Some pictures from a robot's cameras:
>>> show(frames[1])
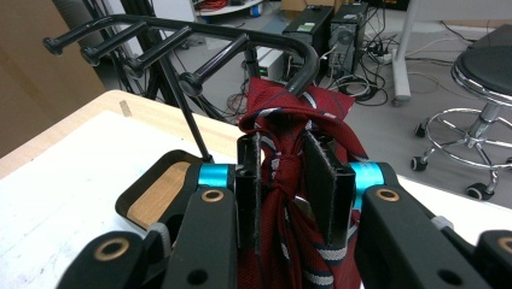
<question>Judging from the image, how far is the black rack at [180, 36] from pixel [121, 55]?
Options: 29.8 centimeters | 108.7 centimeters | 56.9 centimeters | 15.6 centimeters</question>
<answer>108.7 centimeters</answer>
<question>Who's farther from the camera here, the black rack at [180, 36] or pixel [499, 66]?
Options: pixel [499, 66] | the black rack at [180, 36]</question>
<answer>pixel [499, 66]</answer>
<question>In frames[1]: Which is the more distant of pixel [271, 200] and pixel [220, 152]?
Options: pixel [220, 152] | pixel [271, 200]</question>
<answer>pixel [220, 152]</answer>
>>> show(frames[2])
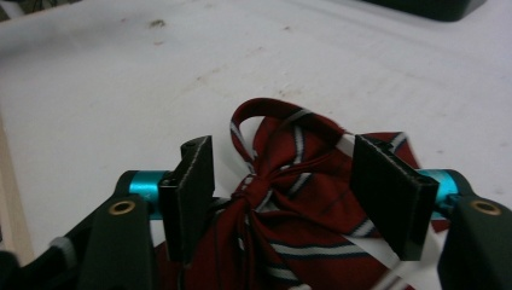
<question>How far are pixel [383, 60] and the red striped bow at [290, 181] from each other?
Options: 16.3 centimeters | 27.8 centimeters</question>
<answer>16.3 centimeters</answer>
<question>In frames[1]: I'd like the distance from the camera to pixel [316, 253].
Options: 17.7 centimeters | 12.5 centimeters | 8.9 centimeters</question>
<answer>8.9 centimeters</answer>
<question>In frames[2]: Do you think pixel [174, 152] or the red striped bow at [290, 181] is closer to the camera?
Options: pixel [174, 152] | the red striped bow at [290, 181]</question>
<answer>the red striped bow at [290, 181]</answer>
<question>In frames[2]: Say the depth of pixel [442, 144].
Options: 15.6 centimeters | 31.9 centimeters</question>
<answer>15.6 centimeters</answer>
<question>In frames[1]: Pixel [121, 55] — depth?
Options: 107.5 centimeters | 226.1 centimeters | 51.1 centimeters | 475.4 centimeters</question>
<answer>107.5 centimeters</answer>
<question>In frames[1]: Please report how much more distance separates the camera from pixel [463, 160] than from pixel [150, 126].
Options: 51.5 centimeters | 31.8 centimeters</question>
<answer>51.5 centimeters</answer>
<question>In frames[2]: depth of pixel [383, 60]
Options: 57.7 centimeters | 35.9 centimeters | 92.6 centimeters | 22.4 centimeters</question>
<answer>22.4 centimeters</answer>
